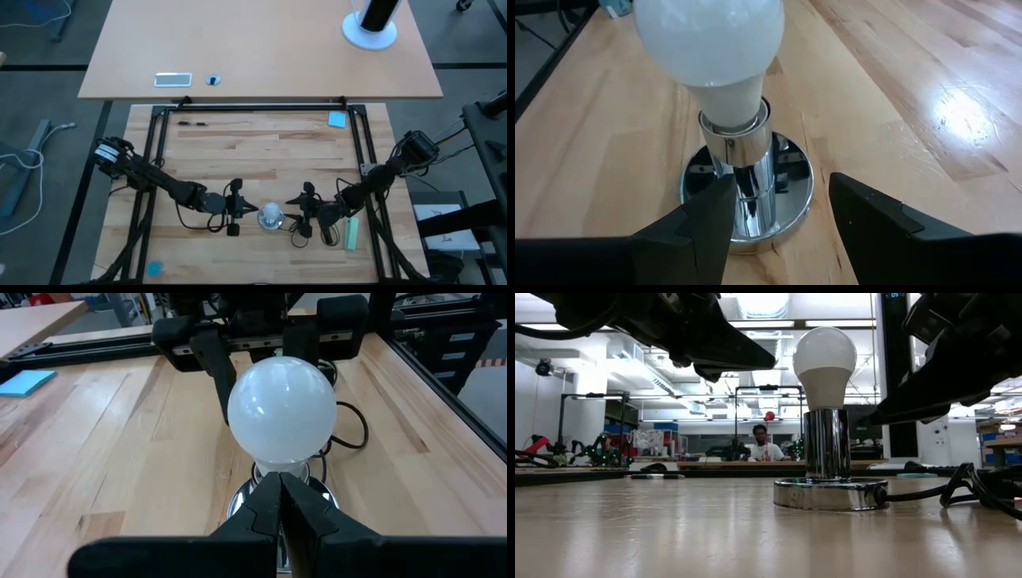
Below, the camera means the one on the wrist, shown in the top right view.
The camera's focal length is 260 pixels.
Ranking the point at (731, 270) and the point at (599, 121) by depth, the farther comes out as the point at (599, 121).
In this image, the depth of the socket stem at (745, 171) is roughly 15 cm.
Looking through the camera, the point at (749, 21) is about 8 cm away.
